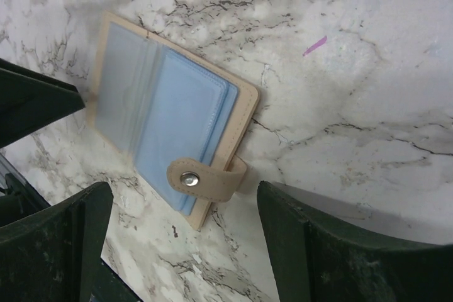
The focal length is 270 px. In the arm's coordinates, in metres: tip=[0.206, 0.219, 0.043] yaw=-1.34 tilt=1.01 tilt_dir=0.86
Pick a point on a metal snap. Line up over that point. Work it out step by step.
Metal snap: at (194, 179)
Going straight down, the gripper lands at: (183, 187)
Gap right in the image ≈ 0.010 m
Gap up in the image ≈ 0.006 m
Image right, in the arm's axes = (cos(yaw), sin(yaw)) = (cos(-1.34), sin(-1.34)) = (0.229, -0.973)
Image up, in the arm's axes = (-sin(yaw), cos(yaw)) = (0.973, 0.229)
Move = gap right × image right + gap up × image up = 0.010 × (0.229, -0.973) + 0.006 × (0.973, 0.229) = (0.008, -0.008) m
New position = tip + move = (0.206, 0.219) + (0.008, -0.008) = (0.214, 0.211) m
Length of the move = √(0.008² + (-0.008)²) = 0.011 m
Lined up already (within 0.02 m)? 0.011 < 0.02, so yes
